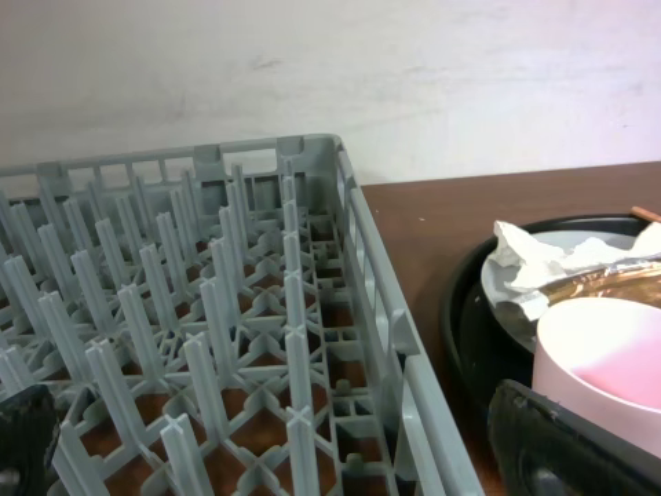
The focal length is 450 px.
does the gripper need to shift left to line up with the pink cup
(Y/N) N
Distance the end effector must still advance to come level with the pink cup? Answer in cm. 11.3 cm
